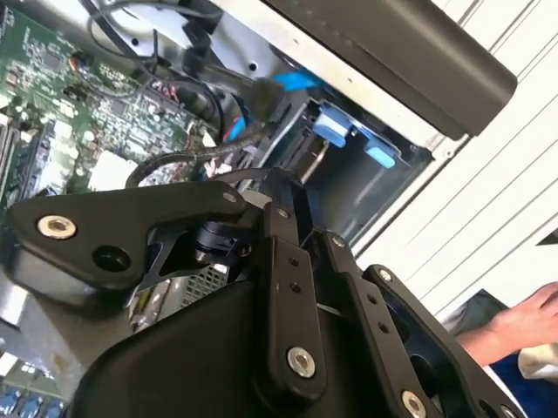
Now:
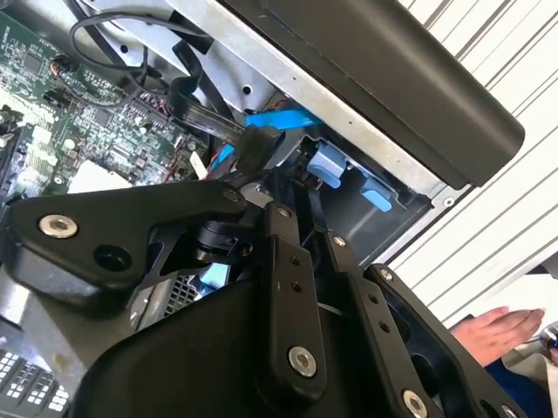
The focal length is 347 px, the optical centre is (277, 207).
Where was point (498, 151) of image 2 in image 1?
[491, 98]
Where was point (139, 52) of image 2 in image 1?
[149, 44]
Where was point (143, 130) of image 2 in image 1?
[157, 118]
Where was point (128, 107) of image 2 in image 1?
[142, 97]
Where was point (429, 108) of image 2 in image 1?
[423, 61]
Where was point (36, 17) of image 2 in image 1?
[52, 17]
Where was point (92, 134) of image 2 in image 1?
[109, 125]
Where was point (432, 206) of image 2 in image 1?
[433, 159]
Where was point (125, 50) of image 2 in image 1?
[136, 42]
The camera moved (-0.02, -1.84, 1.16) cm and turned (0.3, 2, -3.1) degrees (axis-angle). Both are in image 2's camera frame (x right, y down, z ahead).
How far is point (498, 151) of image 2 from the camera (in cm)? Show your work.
Same point in image 1: (491, 98)
Lens distortion: small
Corrected for the turn = (491, 98) rotated by (-0.3, -2, 3.1) degrees = (480, 113)
Disparity in y = 113 − 151 = -38 px
Pixels from centre = 113 − 207 = -94 px
Depth = (focal length × move down − pixels from centre × move ahead) / disparity = (347 × (-1.84) − (-94) × 1.16) / (-38) = (-638.48 − (-109.04)) / (-38) = -529.44 / (-38) = 13.9 cm
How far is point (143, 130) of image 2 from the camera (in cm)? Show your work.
Same point in image 1: (157, 118)
Lens distortion: small
Corrected for the turn = (157, 118) rotated by (-0.3, -2, 3.1) degrees = (148, 112)
Disparity in y = 112 − 130 = -18 px
Pixels from centre = 112 − 207 = -95 px
Depth = (focal length × move down − pixels from centre × move ahead) / disparity = (347 × (-1.84) − (-95) × 1.16) / (-18) = (-638.48 − (-110.2)) / (-18) = -528.28 / (-18) = 29.3 cm
